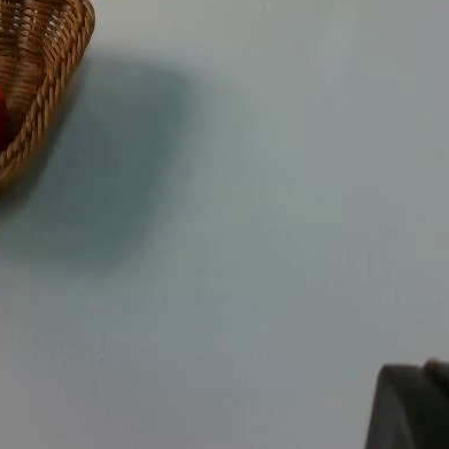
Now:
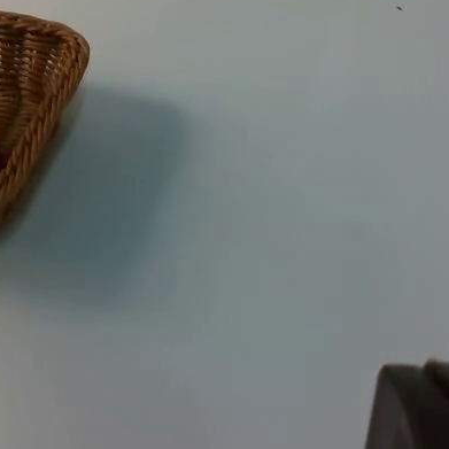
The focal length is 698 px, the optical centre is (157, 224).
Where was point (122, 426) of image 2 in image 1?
[126, 399]
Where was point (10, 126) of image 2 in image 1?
[10, 88]
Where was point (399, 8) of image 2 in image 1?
out of view
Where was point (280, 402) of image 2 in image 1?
[285, 378]
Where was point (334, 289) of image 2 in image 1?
[340, 266]
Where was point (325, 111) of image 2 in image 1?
[332, 83]
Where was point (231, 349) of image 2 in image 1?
[236, 324]
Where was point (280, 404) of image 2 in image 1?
[285, 380]
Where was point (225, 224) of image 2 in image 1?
[230, 196]
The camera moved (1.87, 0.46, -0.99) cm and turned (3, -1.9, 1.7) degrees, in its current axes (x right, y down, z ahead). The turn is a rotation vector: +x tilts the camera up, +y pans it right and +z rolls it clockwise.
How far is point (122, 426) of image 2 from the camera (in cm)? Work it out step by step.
In image 1: (126, 399)
Lens distortion: small
With the camera's turn undone = (126, 399) rotated by (-3, 1.9, -1.7) degrees = (155, 439)
Disparity in x = 155 - 122 = 33 px
Pixels from centre = 155 - 157 = -2 px
Depth = (focal length · move right - pixels from centre · move ahead) / disparity = (698 · 1.87 - (-2) · (-0.99)) / 33 = (1305.26 - 1.98) / 33 = 1303.28 / 33 = 39.5 cm
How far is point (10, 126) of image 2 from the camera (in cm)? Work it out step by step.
In image 1: (10, 88)
Lens distortion: small
With the camera's turn undone = (10, 88) rotated by (-3, 1.9, -1.7) degrees = (32, 130)
Disparity in x = 32 - 10 = 22 px
Pixels from centre = 32 - 157 = -125 px
Depth = (focal length · move right - pixels from centre · move ahead) / disparity = (698 · 1.87 - (-125) · (-0.99)) / 22 = (1305.26 - 123.75) / 22 = 1181.51 / 22 = 53.7 cm
